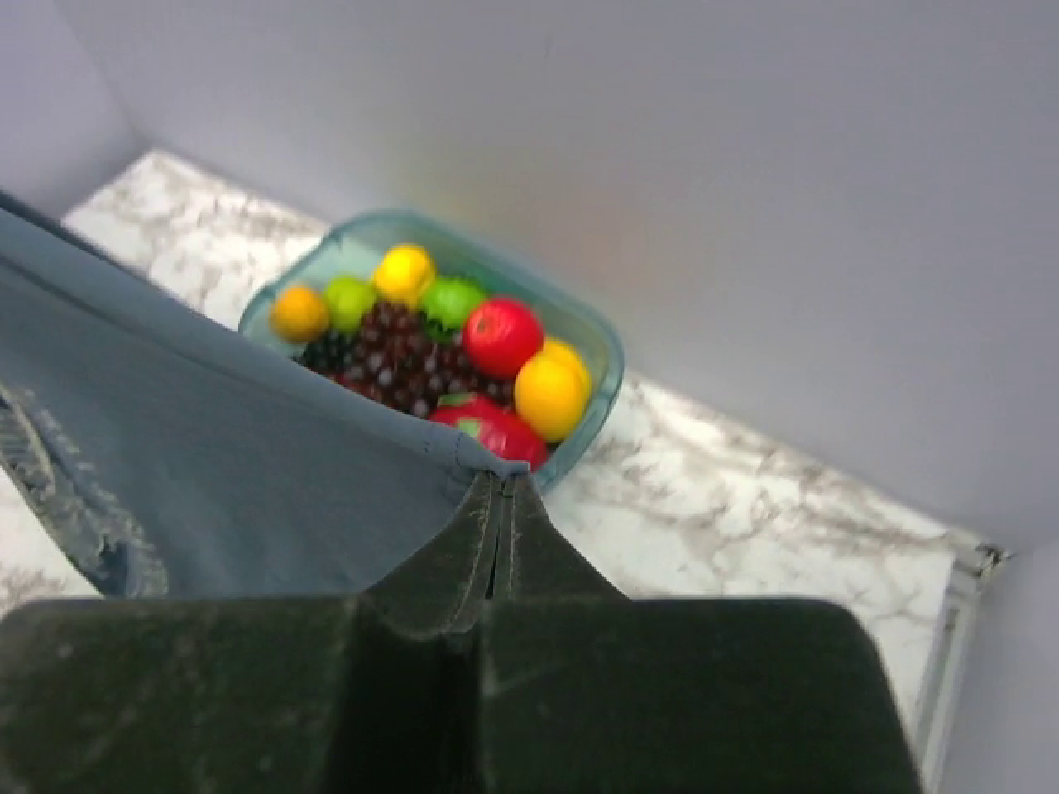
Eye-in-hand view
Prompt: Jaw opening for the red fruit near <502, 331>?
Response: Approximately 7.5cm

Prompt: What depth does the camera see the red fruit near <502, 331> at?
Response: Approximately 61.3cm

